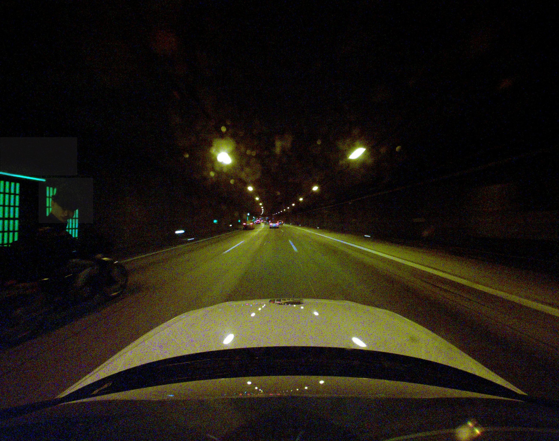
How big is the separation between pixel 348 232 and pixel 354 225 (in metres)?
0.96

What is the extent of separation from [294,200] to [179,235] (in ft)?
74.4

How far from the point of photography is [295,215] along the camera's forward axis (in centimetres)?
7305

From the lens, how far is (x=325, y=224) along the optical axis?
35.4 metres

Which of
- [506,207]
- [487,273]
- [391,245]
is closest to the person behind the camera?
[487,273]

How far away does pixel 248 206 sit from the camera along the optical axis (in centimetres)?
5654

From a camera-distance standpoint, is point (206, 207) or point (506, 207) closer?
point (506, 207)

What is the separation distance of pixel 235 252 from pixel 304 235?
1162cm

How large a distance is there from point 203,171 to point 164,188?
300cm

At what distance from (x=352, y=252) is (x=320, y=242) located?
4.03 metres

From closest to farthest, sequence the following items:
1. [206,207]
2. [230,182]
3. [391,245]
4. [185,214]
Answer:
[391,245] < [185,214] < [230,182] < [206,207]

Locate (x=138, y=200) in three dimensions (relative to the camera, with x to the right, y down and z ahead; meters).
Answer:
(-8.04, -1.05, 11.62)

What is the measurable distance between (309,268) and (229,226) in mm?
30053

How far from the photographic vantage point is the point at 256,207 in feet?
194

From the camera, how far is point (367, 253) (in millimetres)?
9037

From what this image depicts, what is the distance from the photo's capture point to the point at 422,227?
39.6ft

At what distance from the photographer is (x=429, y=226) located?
1150 centimetres

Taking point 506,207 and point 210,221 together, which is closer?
point 506,207

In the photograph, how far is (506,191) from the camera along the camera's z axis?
7.65 metres

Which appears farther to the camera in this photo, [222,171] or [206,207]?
[206,207]

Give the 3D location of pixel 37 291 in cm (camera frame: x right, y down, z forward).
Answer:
(-330, 96, 281)

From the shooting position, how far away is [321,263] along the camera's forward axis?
23.8 ft

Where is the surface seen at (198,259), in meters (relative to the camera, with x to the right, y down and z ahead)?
(-3.36, 1.55, 8.23)
